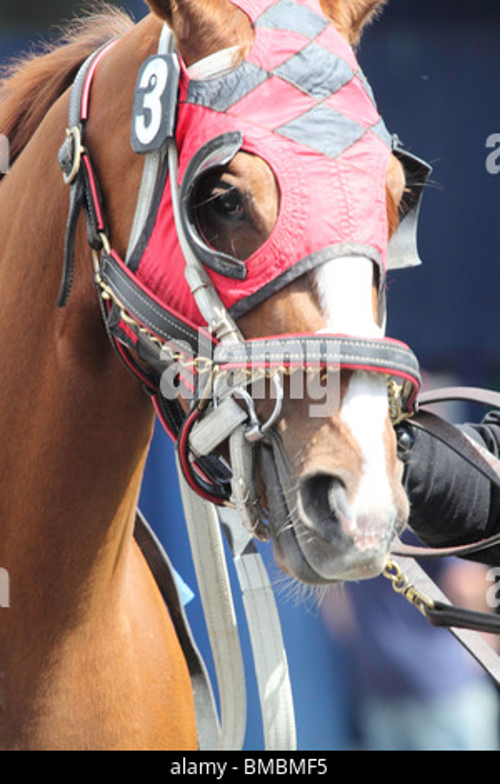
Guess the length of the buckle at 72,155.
It's 0.06 m long.
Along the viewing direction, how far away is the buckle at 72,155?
1.59 m from the camera.
